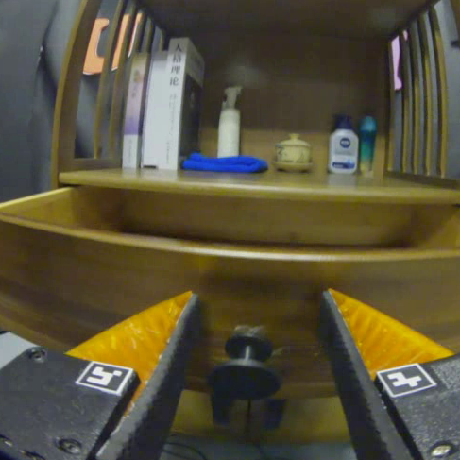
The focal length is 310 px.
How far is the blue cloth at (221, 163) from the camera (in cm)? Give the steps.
Actual size ~ 14.5 cm
Edges: (184, 161), (267, 166)
Apparent size = sqrt((267 - 184)**2 + (166 - 161)**2) = 83 px
Depth = focal length * actual size / apparent size = 310 * 14.5 / 83 = 54.2 cm
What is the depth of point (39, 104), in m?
0.964
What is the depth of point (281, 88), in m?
0.652
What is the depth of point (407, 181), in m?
0.470
